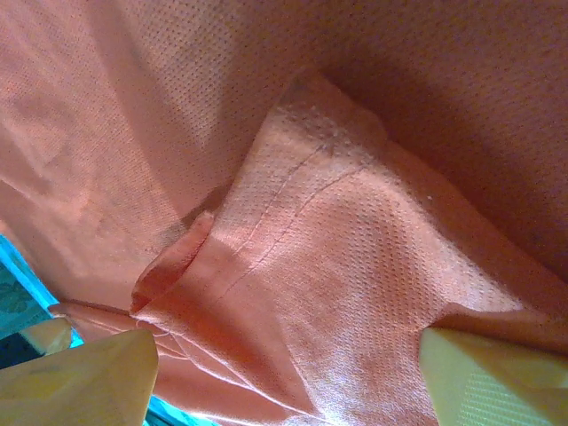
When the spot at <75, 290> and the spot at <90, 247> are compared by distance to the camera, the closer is the spot at <90, 247>.
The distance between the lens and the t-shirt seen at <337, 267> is 9.2cm.
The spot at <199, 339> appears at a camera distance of 14.2cm.
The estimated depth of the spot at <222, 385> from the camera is 20.2cm.
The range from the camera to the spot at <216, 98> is 9.2cm.
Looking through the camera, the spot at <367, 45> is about 6.3cm away.
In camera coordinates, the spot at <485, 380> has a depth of 6.7cm.
